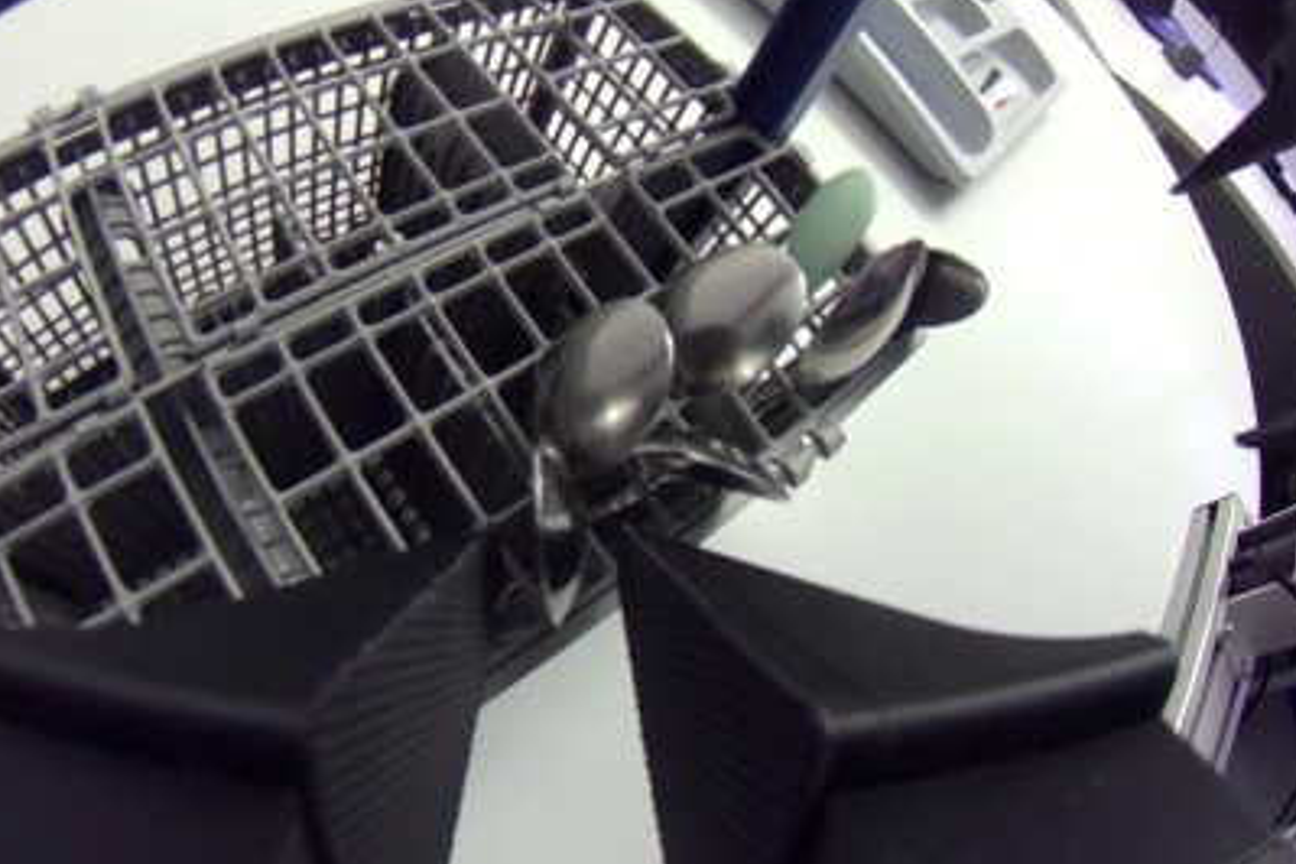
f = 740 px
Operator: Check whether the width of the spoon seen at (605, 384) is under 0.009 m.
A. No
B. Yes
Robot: A.
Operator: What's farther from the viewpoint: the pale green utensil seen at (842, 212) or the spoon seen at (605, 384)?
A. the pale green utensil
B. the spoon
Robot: A.
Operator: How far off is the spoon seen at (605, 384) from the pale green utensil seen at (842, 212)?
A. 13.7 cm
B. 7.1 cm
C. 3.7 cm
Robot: B.
